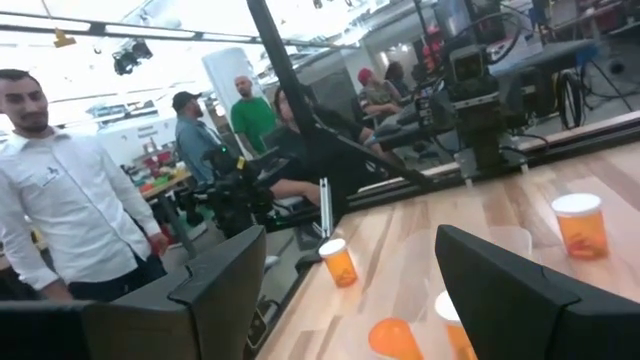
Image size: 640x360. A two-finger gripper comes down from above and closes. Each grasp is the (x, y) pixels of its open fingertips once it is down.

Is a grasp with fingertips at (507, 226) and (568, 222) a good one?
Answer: No

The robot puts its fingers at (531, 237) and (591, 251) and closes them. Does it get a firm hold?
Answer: No

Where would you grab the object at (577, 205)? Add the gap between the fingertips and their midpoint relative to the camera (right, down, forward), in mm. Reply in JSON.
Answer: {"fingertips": [[546, 228], [618, 222]], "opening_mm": 66, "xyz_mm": [299, 49, 373]}

